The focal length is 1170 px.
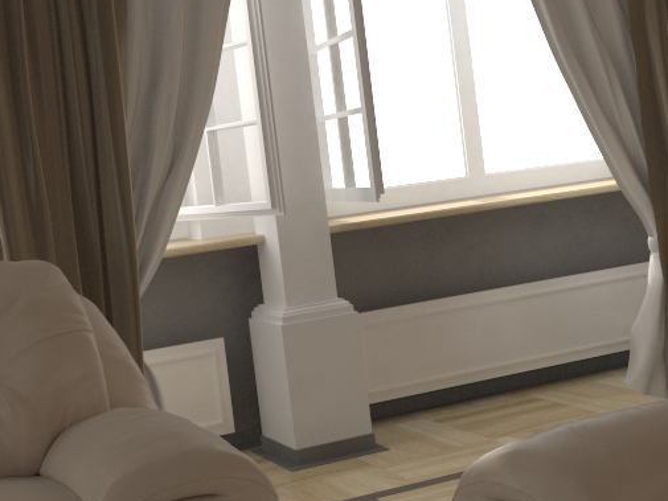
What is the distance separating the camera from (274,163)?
12.8 feet

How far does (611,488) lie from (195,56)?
2178 mm

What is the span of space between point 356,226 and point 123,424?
6.87 feet

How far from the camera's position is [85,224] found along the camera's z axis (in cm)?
341

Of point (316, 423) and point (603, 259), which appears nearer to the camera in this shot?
point (316, 423)

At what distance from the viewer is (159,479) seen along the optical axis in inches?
84.5

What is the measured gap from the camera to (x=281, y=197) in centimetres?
390

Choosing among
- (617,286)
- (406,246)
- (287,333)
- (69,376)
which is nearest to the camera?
(69,376)

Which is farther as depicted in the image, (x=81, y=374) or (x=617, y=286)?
(x=617, y=286)

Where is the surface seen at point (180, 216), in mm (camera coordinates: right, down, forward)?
(-573, -128, 4352)

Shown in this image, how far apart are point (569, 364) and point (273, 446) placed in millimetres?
1485

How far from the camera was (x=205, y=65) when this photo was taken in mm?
3589

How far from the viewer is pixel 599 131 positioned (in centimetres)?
427

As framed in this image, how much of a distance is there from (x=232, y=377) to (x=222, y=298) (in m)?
0.30

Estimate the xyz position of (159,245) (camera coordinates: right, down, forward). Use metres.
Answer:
(-0.53, -0.02, 3.54)

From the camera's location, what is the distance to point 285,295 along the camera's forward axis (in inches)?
162

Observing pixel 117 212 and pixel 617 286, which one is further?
pixel 617 286

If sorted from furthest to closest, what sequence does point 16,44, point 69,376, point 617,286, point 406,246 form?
point 617,286 > point 406,246 > point 16,44 > point 69,376

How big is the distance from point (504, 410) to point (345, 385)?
0.78 metres

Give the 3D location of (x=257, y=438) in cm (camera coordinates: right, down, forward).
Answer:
(-29, 71, 448)

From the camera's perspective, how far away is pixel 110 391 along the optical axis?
273 cm

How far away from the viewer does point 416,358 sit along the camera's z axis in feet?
15.3

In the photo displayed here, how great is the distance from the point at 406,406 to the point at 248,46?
1.67m
